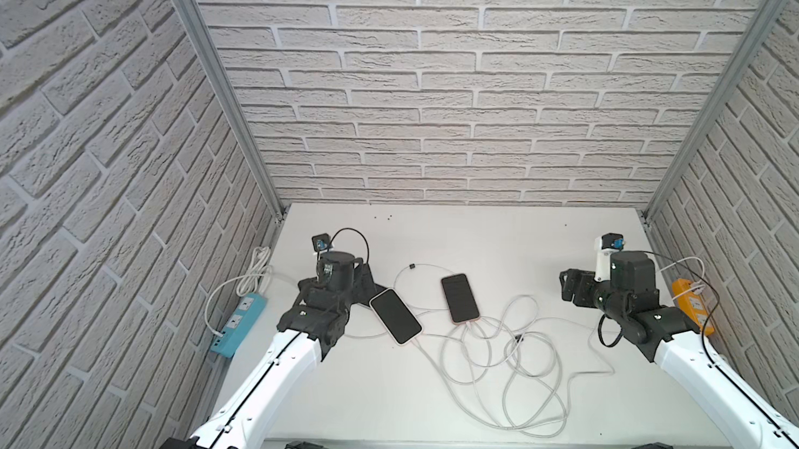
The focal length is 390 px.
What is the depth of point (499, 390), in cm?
87.6
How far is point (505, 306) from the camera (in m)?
0.999
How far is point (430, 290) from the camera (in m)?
1.039
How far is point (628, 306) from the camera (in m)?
0.616
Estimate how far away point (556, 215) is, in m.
1.242
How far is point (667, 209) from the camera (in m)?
1.187
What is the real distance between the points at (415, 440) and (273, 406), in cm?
42.1
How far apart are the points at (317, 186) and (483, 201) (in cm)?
51.7
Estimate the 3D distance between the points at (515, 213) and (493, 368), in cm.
52.1
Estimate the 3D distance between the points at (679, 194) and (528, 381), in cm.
71.2
